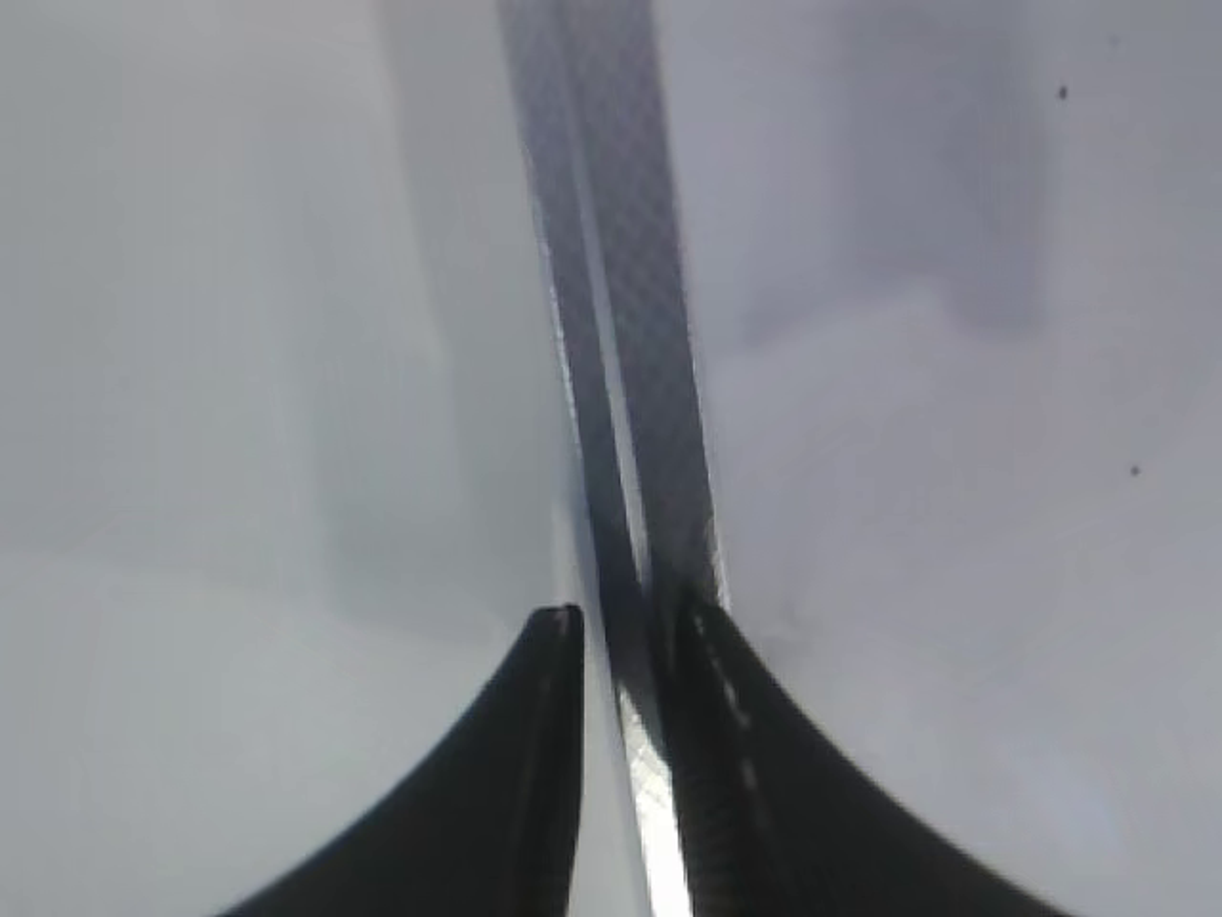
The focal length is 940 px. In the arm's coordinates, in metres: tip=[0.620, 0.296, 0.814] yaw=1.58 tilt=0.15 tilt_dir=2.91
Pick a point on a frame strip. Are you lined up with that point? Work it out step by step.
Frame strip: pixel (613, 287)
Where the gripper would land: (631, 691)
Gap right in the picture ≈ -0.004 m
Gap up in the picture ≈ 0.052 m
Picture right, in the arm's axes = (cos(yaw), sin(yaw)) = (cos(1.58), sin(1.58)) = (-0.009, 1.000)
Picture up, in the arm's axes = (-sin(yaw), cos(yaw)) = (-1.000, -0.009)
Move = gap right × picture right + gap up × picture up = -0.004 × (-0.009, 1.000) + 0.052 × (-1.000, -0.009) = (-0.052, -0.004) m
New position = tip + move = (0.620, 0.296) + (-0.052, -0.004) = (0.568, 0.292) m
Length of the move = √((-0.052)² + (-0.004)²) = 0.052 m
Lined up (within 0.02 m)? 0.052 ≥ 0.02, so no
